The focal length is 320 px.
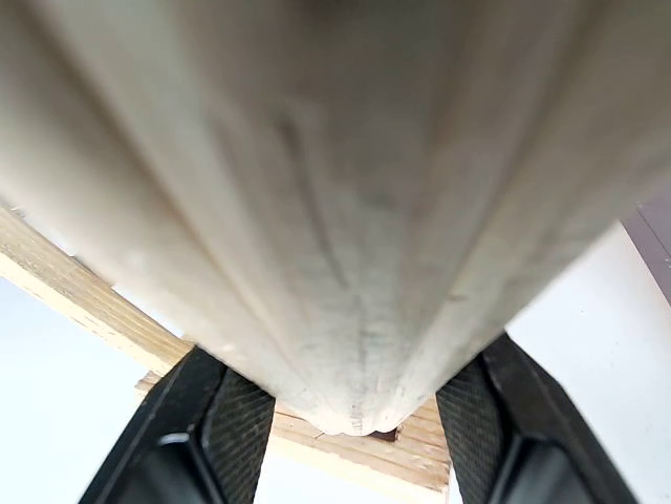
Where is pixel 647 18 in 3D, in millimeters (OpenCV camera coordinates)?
(29, -24, 29)

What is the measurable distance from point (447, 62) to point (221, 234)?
0.033m

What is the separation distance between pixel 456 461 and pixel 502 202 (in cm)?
6.3

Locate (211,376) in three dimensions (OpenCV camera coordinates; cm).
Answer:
(-2.6, 2.0, 6.2)

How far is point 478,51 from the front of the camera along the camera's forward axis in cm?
3.0

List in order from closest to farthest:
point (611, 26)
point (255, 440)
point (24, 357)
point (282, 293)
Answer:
point (611, 26)
point (282, 293)
point (255, 440)
point (24, 357)

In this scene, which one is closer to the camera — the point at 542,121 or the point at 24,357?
the point at 542,121

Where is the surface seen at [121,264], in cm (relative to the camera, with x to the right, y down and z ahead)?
(-3.2, -0.1, 4.6)

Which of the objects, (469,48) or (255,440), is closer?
(469,48)

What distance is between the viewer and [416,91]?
0.032 meters

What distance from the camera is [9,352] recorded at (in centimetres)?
37.0

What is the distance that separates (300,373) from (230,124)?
0.050 meters

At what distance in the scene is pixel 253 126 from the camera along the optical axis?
0.034m

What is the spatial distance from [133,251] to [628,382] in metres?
0.302

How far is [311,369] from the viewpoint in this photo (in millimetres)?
66

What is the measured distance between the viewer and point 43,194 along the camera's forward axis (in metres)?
0.039

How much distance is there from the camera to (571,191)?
4.1 cm

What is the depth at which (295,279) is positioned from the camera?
4.8 centimetres

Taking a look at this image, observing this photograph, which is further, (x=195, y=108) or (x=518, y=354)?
(x=518, y=354)

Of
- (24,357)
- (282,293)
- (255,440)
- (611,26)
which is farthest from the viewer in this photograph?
(24,357)

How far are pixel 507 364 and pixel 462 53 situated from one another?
54 millimetres

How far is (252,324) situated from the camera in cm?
5.6
